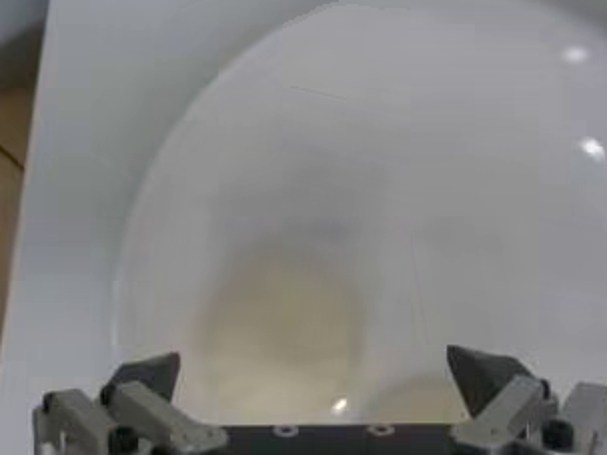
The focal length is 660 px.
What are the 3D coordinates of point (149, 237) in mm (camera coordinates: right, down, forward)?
(-72, 4, 305)

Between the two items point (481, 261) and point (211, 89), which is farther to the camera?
point (481, 261)

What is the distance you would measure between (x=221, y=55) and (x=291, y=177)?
0.225 feet

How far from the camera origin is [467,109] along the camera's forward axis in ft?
1.06

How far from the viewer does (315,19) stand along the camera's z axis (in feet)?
0.99

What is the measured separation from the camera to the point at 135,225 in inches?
11.87

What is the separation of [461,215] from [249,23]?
0.465 ft

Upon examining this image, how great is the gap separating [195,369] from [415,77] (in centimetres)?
17.7

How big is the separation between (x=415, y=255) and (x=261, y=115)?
104mm

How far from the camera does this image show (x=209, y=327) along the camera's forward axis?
0.32 meters

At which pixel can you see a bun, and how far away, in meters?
(279, 323), 0.327 meters

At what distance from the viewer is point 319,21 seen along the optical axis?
0.30 meters

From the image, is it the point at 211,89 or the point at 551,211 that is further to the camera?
the point at 551,211

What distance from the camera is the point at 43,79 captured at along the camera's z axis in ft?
1.01

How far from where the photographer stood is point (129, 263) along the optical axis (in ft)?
1.00

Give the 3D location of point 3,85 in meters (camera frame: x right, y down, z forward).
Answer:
(-0.440, -0.208, 0.946)

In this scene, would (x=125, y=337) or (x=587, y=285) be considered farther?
(x=587, y=285)

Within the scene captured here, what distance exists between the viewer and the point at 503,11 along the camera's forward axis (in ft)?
1.01
